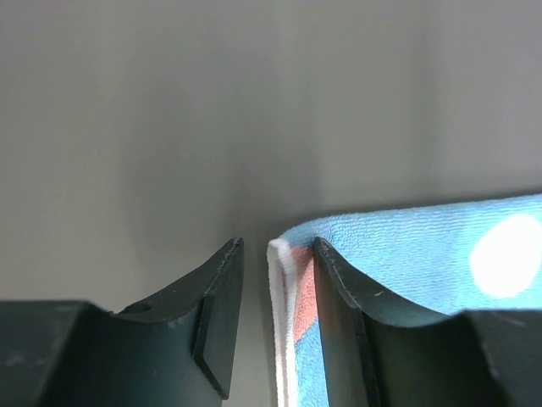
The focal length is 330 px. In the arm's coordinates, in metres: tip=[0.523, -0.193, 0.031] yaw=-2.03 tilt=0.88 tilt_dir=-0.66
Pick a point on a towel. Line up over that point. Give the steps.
Towel: pixel (454, 258)
Spot straight below the gripper: (277, 246)
Error right in the picture ≈ 0.096 m
Error up in the picture ≈ -0.009 m
Picture right, in the arm's axes = (cos(yaw), sin(yaw)) = (cos(-2.03), sin(-2.03)) = (-0.443, -0.896)
Picture up, in the arm's axes = (-sin(yaw), cos(yaw)) = (0.896, -0.443)
Move = error right * picture right + error up * picture up = 0.096 * (-0.443, -0.896) + (-0.009) * (0.896, -0.443) = (-0.051, -0.082) m
Goal = tip + move = (0.523, -0.193) + (-0.051, -0.082) = (0.472, -0.275) m
Distance to move = sqrt((-0.051)^2 + (-0.082)^2) = 0.097 m
Lined up to begin with (within 0.02 m)? 0.097 >= 0.02, so no
